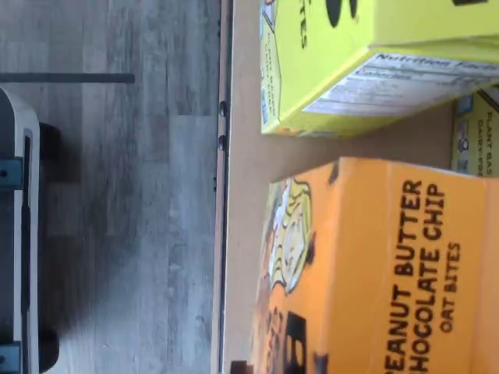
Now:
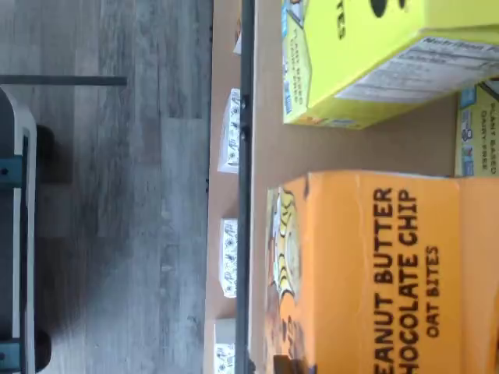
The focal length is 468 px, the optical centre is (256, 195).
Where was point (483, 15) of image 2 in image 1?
[444, 27]
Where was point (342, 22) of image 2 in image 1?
[304, 29]
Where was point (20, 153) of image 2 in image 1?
[21, 155]
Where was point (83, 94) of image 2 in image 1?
[91, 92]
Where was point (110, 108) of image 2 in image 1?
[118, 106]
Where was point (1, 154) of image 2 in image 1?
[1, 155]
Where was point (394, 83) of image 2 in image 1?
[361, 99]
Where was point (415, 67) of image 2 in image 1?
[378, 83]
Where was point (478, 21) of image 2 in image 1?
[438, 34]
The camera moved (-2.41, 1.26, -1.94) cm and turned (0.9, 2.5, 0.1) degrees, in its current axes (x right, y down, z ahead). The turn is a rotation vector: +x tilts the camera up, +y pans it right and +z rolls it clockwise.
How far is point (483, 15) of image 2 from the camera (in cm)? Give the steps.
In image 1: (444, 27)
Lens distortion: small
Without the rotation = (444, 27) rotated by (-0.9, -2.5, -0.1) degrees = (419, 38)
Shift in x = 419 - 483 = -64 px
Pixels from centre = 419 - 256 = 163 px
Depth = (focal length · move right - pixels from centre · move ahead) / shift = (468 · (-2.41) - 163 · (-1.94)) / (-64) = (-1127.88 - (-316.22)) / (-64) = -811.66 / (-64) = 12.7 cm
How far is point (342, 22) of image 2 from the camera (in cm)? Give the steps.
In image 1: (304, 29)
Lens distortion: small
Without the rotation = (304, 29) rotated by (-0.9, -2.5, -0.1) degrees = (283, 38)
Shift in x = 283 - 342 = -59 px
Pixels from centre = 283 - 256 = 27 px
Depth = (focal length · move right - pixels from centre · move ahead) / shift = (468 · (-2.41) - 27 · (-1.94)) / (-59) = (-1127.88 - (-52.38)) / (-59) = -1075.5 / (-59) = 18.2 cm
